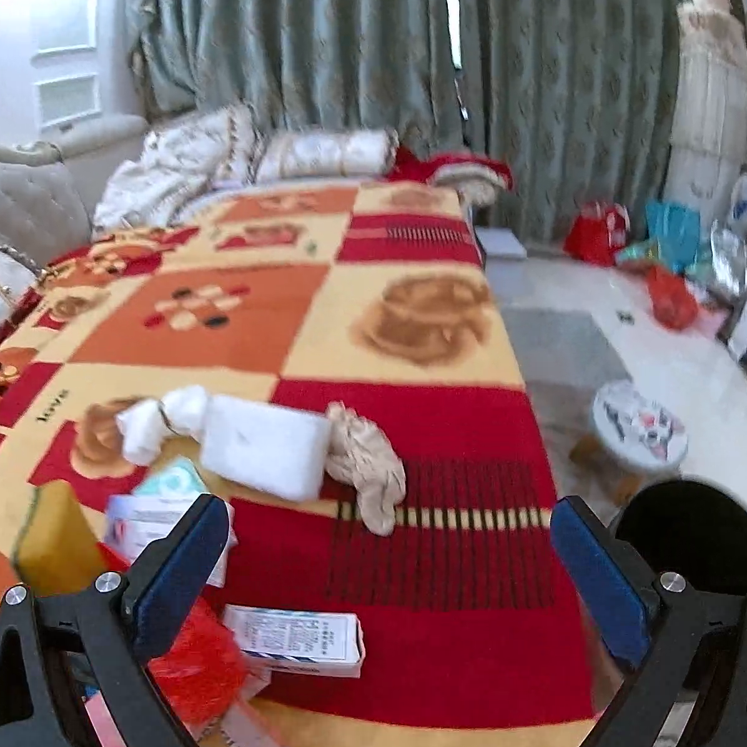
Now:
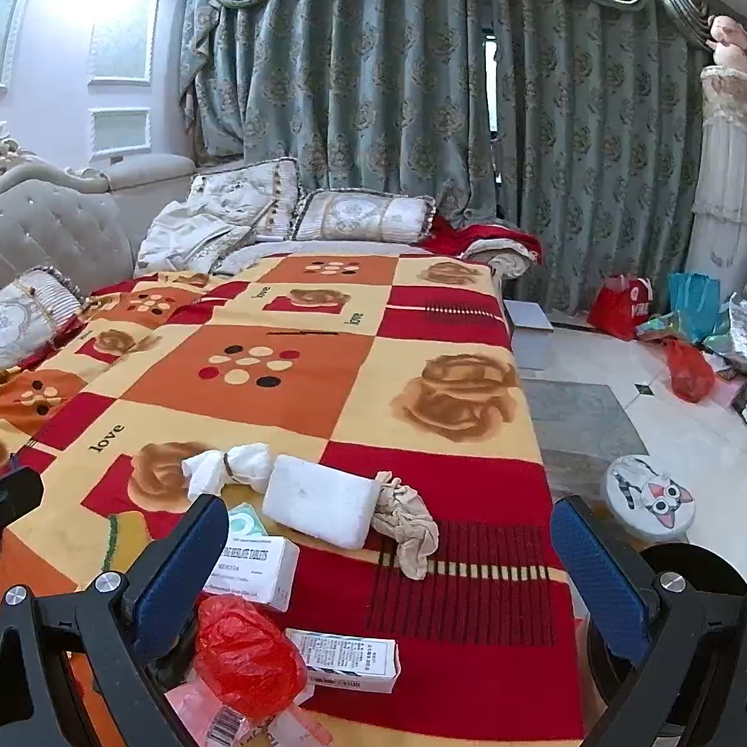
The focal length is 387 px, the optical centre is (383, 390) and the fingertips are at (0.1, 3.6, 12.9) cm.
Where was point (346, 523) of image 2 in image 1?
[295, 470]
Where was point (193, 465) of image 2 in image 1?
[128, 420]
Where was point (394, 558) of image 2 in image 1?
[355, 509]
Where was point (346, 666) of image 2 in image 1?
[299, 650]
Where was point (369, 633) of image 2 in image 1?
[326, 605]
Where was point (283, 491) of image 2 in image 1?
[222, 439]
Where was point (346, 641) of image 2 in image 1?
[298, 618]
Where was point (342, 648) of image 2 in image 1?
[293, 627]
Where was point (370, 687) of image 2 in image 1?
[333, 672]
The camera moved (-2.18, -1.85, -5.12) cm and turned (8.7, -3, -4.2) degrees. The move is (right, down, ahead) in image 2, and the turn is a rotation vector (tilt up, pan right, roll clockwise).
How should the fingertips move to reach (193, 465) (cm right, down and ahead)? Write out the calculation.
Same point in image 1: (128, 420)
Lens distortion: too large to triangulate
Depth ≈ 31.8 cm
Right of the camera ≈ -17.3 cm
Down from the camera ≈ 6.8 cm
From the fingertips = (right, down, depth) - fingertips = (-17.3, 6.8, 31.8) - (0.1, 3.6, 12.9) = (-17.4, 3.2, 18.9) cm
If I closed now, would that point be between the fingertips? no
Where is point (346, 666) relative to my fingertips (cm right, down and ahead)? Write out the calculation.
Same point in image 1: (299, 650)
Lens distortion: too large to triangulate
Depth ≈ 18.9 cm
Right of the camera ≈ -2.2 cm
Down from the camera ≈ 16.6 cm
From the fingertips = (right, down, depth) - fingertips = (-2.2, 16.6, 18.9) - (0.1, 3.6, 12.9) = (-2.3, 13.0, 6.0) cm
If I closed now, would that point be between the fingertips? no
